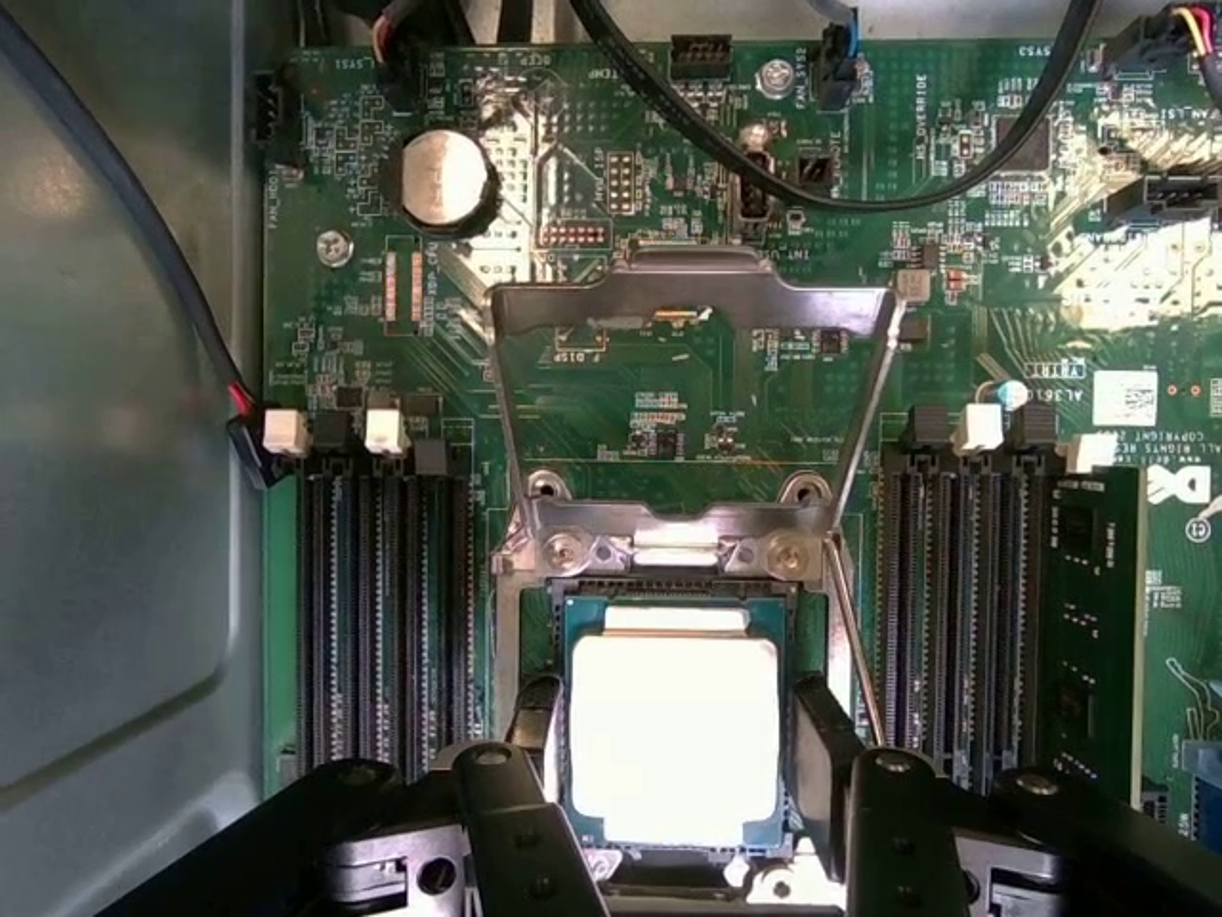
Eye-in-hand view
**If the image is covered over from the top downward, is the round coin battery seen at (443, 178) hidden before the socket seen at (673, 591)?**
yes

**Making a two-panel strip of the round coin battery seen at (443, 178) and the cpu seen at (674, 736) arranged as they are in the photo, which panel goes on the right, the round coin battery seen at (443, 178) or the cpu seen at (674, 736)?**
the cpu

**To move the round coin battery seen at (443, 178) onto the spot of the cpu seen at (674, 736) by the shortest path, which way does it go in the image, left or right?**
right

